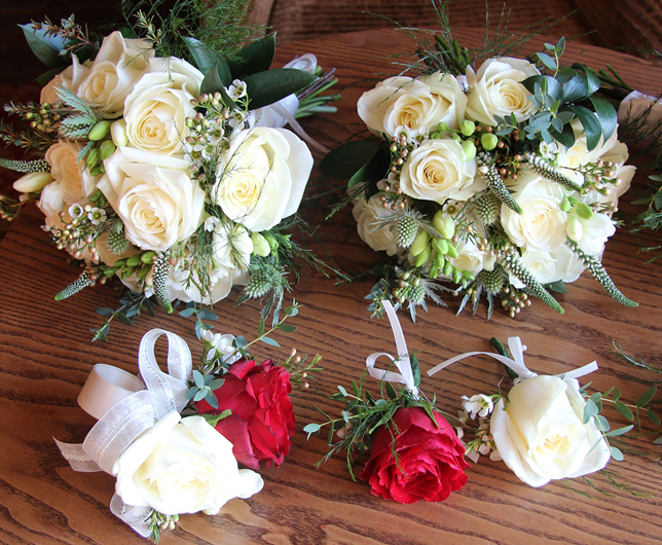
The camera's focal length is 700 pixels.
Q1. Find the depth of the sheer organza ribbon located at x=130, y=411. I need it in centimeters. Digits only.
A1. 47.0

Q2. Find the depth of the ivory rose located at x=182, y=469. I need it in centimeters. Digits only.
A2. 44.7

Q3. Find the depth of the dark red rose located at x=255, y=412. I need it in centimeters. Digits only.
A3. 47.6

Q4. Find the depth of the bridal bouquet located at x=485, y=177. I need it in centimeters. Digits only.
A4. 51.0

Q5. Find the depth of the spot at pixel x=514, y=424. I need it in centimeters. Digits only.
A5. 49.7

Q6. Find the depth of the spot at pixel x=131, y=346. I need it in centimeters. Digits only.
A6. 57.1

